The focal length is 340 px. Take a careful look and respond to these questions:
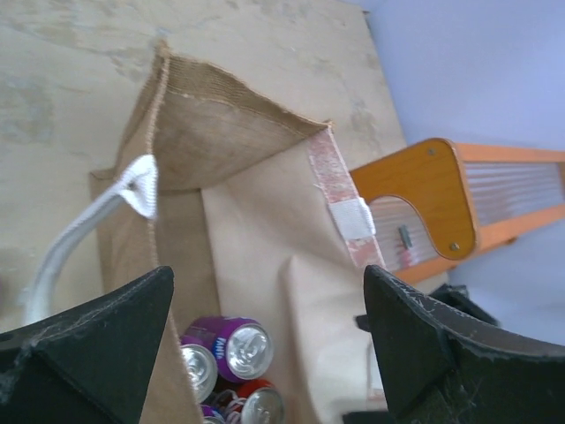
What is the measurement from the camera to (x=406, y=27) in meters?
0.829

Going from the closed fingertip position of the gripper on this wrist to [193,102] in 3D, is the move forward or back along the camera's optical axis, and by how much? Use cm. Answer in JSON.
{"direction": "forward", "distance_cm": 9.9}

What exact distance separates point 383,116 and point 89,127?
622 millimetres

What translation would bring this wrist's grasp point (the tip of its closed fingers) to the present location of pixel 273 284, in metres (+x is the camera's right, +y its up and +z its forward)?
(-0.008, -0.055, 0.244)

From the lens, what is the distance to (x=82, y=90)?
16.26 inches

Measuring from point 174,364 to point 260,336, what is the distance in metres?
0.173

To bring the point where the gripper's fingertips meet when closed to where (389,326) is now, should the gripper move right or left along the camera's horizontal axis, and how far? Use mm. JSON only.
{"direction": "right", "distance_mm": 42}

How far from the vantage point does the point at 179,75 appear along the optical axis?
0.221 meters

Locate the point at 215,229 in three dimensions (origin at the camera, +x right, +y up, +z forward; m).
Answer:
(-0.097, -0.019, 0.470)

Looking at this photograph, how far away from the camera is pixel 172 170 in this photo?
343mm

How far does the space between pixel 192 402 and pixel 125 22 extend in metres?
0.488

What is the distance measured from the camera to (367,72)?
0.802 meters

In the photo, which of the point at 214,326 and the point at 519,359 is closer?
the point at 519,359

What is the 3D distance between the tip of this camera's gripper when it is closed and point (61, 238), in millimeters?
149

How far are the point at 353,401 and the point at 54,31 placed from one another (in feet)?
1.724

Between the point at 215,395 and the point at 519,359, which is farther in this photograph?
the point at 215,395

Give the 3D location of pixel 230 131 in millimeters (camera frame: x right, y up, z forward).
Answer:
(-47, 69, 285)

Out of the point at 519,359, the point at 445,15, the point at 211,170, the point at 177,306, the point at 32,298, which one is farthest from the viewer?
the point at 445,15

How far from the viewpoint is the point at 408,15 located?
820mm

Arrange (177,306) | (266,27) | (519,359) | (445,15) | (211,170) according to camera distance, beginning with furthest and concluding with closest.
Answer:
(445,15) > (266,27) > (177,306) > (211,170) > (519,359)

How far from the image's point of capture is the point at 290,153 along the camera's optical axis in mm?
311

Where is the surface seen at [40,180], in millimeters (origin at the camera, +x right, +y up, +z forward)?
(-267, 37, 367)

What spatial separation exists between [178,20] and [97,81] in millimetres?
173

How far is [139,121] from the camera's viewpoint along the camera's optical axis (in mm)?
222

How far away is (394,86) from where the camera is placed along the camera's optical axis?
878 millimetres

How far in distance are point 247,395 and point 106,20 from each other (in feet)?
1.615

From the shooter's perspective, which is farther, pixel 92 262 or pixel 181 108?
pixel 92 262
